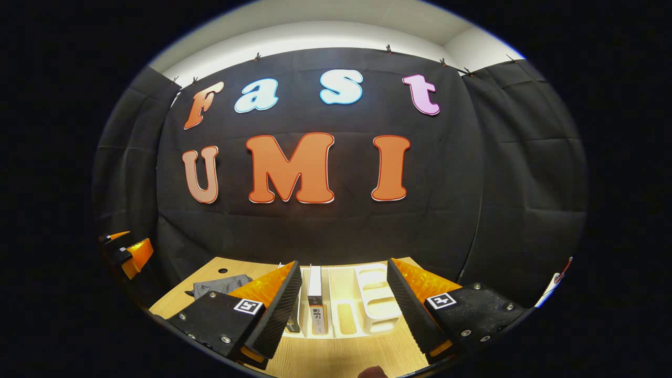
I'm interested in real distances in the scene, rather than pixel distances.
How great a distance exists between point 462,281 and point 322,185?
4.080 feet

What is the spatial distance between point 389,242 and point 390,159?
478 millimetres

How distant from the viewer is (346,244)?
81.2 centimetres

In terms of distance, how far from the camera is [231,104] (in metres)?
0.602

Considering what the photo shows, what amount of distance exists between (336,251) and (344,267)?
31.3cm

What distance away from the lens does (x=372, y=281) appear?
43.1cm

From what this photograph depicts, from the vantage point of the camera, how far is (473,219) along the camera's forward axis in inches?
32.29

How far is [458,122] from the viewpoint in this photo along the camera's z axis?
27.59 inches

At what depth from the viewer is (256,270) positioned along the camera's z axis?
2.435 feet

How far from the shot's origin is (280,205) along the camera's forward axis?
2.401 feet

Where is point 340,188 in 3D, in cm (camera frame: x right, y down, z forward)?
(1.4, -2.2, 73.6)

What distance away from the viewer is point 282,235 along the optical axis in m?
0.773

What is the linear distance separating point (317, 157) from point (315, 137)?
3.75 inches

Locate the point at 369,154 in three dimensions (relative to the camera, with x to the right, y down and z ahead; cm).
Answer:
(14.1, -19.2, 71.5)

